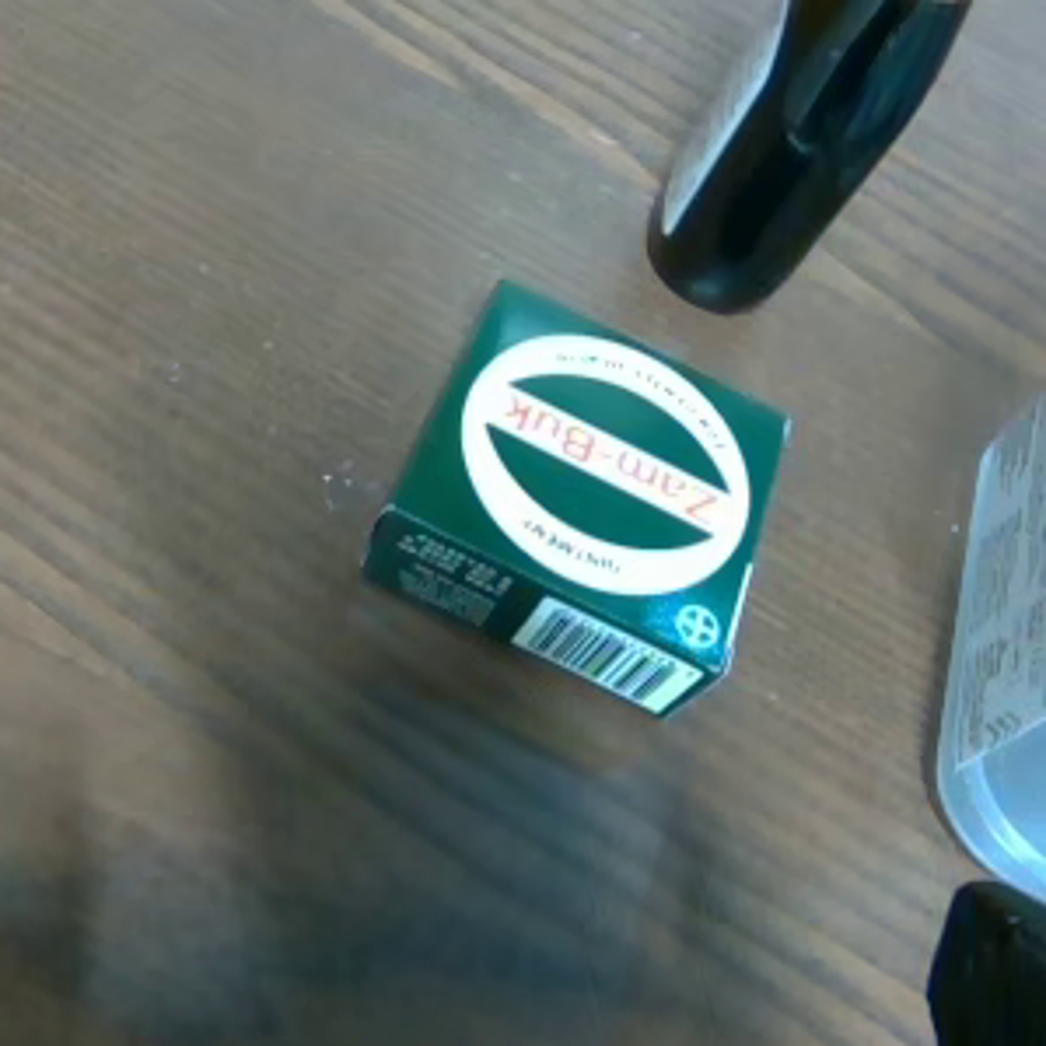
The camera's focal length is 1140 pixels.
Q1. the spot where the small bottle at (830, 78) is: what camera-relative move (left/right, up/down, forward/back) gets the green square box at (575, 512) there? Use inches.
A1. 2.0 in right, 3.3 in up, 0.6 in forward

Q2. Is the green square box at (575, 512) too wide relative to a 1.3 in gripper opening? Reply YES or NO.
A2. YES

